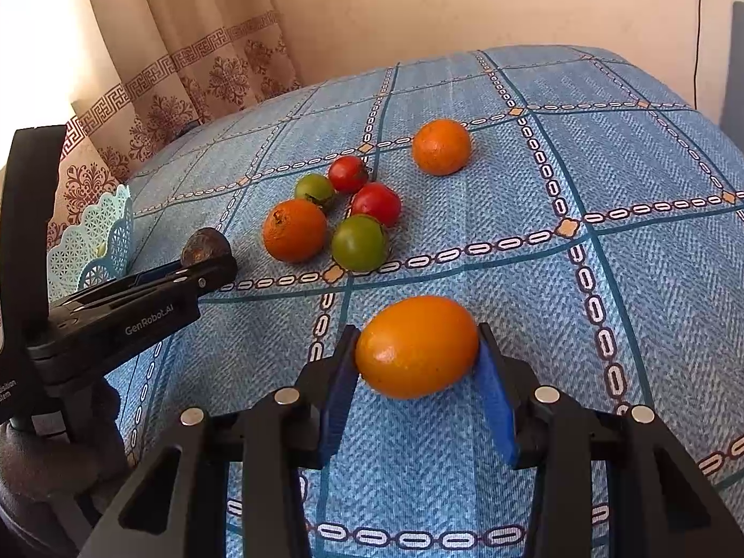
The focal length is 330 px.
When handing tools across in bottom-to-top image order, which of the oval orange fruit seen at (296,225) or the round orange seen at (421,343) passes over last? the oval orange fruit
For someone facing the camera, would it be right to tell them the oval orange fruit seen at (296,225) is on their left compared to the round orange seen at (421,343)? no
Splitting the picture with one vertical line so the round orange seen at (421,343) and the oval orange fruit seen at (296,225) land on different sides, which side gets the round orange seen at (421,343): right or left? right
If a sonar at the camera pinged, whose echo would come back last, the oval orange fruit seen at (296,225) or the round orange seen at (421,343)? the oval orange fruit
